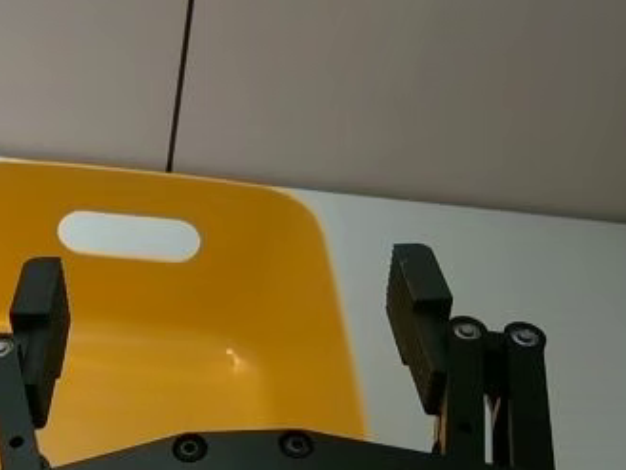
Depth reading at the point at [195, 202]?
I'd say 42 cm.
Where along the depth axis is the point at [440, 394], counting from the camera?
It's 17 cm away.
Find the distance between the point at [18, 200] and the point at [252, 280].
The distance is about 15 cm.
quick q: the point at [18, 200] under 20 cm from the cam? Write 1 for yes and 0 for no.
0
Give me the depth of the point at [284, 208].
Looks like 42 cm.
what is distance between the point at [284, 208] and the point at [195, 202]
Estimated: 5 cm.
